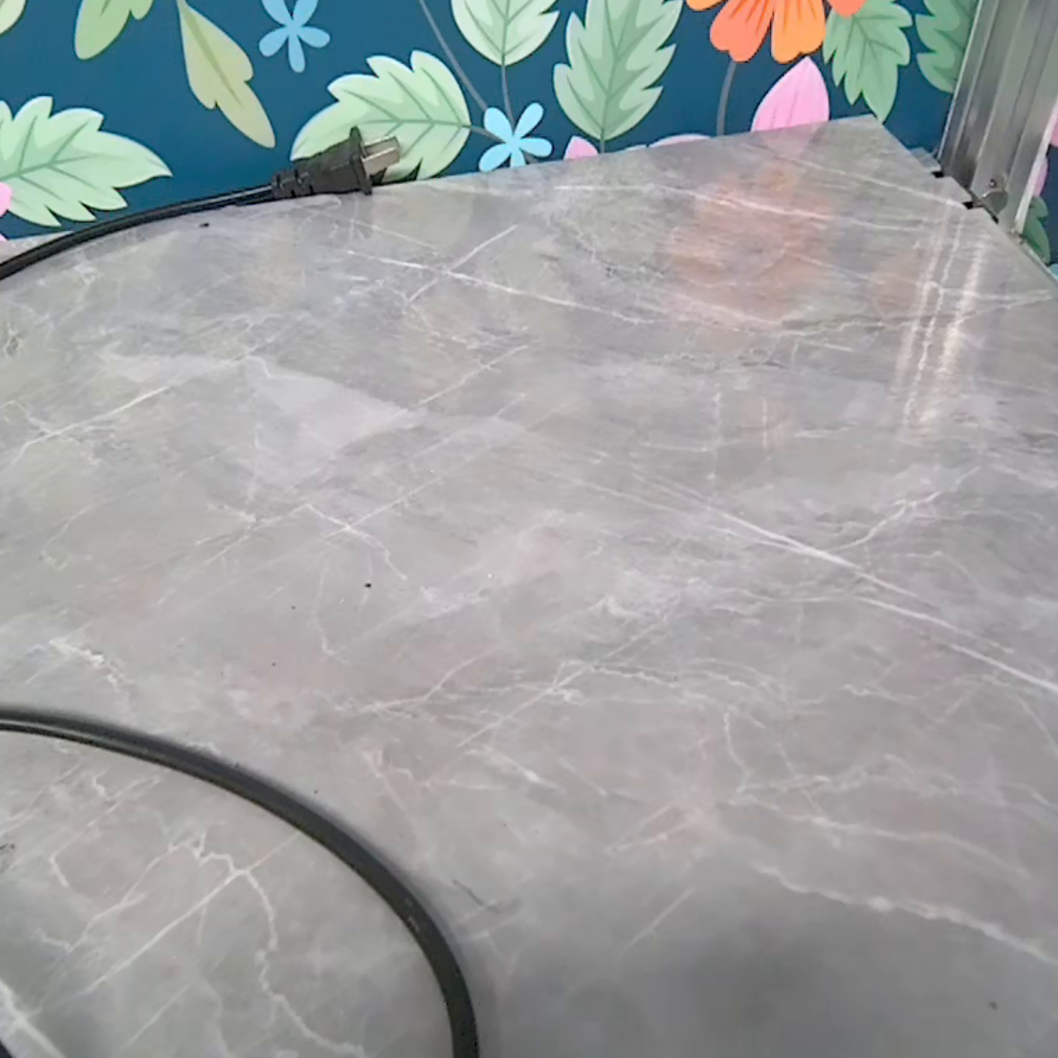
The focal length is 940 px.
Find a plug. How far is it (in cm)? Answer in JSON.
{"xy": [348, 163], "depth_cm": 40.0}
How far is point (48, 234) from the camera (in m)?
0.406
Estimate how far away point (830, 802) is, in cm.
20.7
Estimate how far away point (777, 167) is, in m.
0.397
